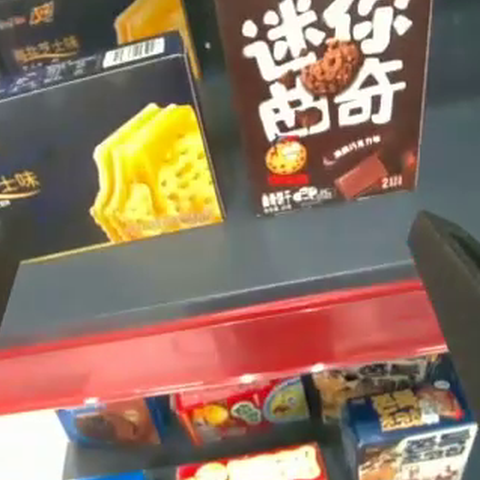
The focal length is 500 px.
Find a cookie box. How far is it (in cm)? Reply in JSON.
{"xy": [324, 35], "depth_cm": 21.5}
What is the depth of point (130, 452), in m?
0.650
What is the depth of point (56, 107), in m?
0.241
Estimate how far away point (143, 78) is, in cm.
23.1
